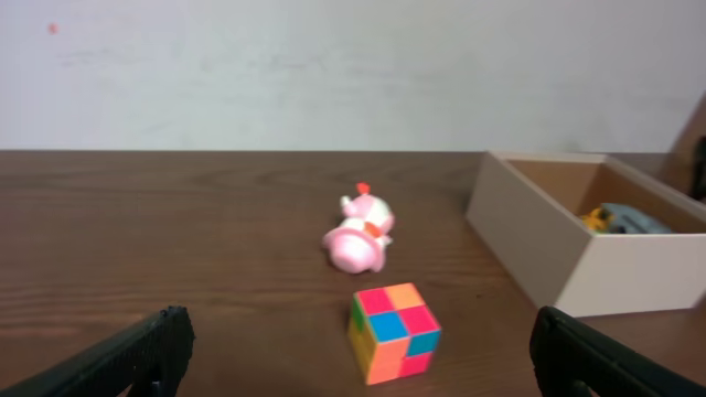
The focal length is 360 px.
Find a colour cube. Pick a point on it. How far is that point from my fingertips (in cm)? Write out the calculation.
Where the fingertips would meet: pixel (352, 326), depth: about 9.5 cm
Colour cube: pixel (393, 325), depth: about 25.7 cm
Ahead = object depth - fingertip depth = 25.7 - 9.5 = 16.2 cm
Right of the fingertips: about 2.8 cm
Down from the fingertips: about 5.7 cm
Total distance = sqrt(ahead^2 + right^2 + down^2) = sqrt(16.2^2 + 2.8^2 + 5.7^2) = 17.4 cm
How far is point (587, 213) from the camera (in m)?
0.512
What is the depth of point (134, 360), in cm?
7.4
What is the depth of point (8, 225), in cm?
36.8
